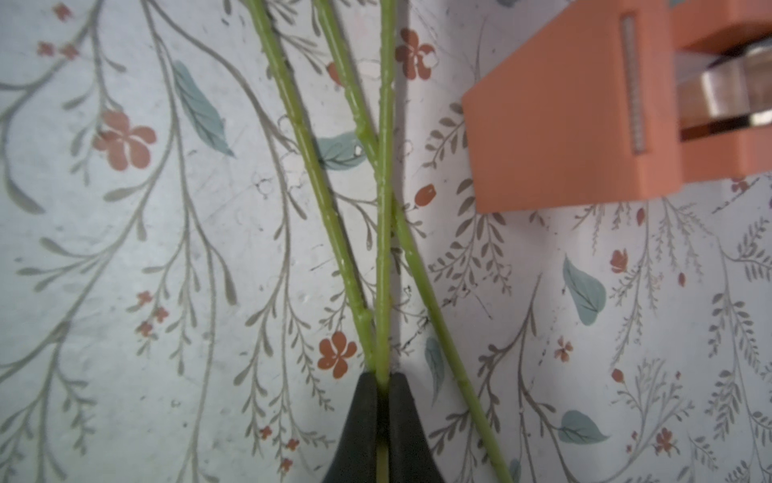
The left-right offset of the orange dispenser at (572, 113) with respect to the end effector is 4 centimeters to the right.
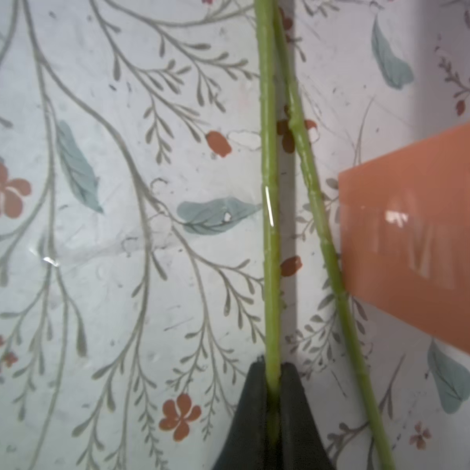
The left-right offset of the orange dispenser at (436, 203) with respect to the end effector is 4 centimeters to the right.
